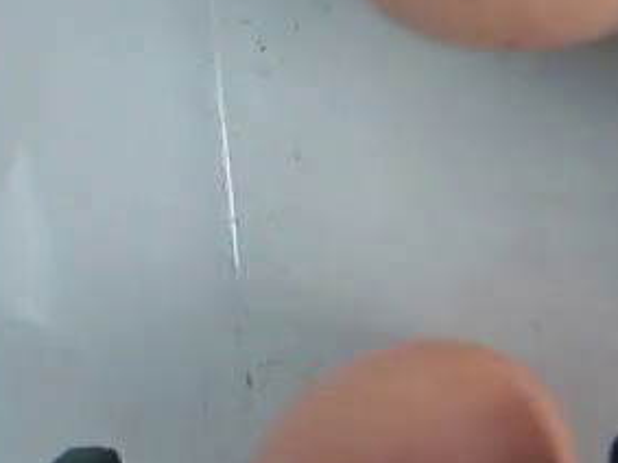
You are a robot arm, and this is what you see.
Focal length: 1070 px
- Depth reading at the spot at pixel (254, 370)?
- Depth: 0.195 m.
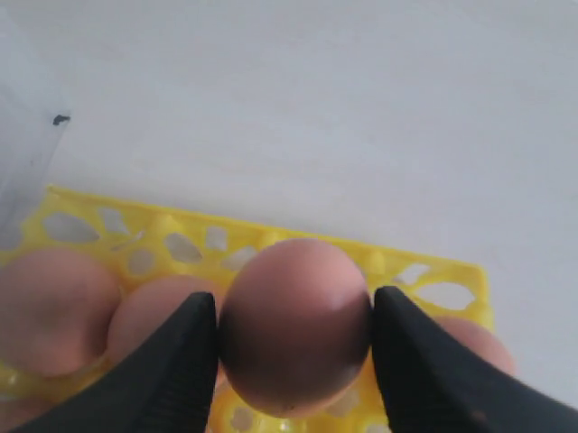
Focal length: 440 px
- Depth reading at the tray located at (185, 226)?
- Depth: 0.191 m.
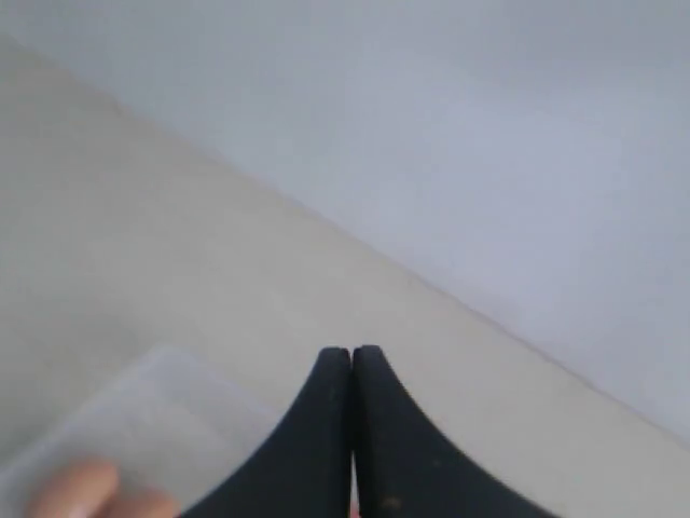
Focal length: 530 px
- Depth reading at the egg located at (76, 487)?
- Depth: 0.301 m.
